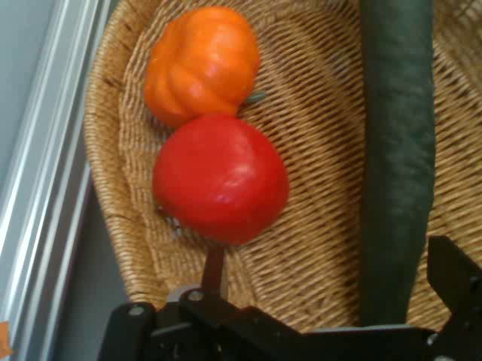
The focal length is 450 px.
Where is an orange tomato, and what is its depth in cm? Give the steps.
Location: (201, 63)
Edges: (144, 77), (258, 51)
Size in pixels = √((258 − 144)² + (77 − 51)²) = 117 px
Actual size ≈ 7.4 cm
Depth = focal length × actual size / size in pixels = 450 × 7.4 / 117 = 28.5 cm
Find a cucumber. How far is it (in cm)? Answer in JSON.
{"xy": [396, 151], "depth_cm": 23.0}
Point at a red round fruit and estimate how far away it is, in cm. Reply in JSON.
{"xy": [220, 179], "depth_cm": 24.5}
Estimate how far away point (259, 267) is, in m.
0.28
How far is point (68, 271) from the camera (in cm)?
32.2
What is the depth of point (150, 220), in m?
0.30
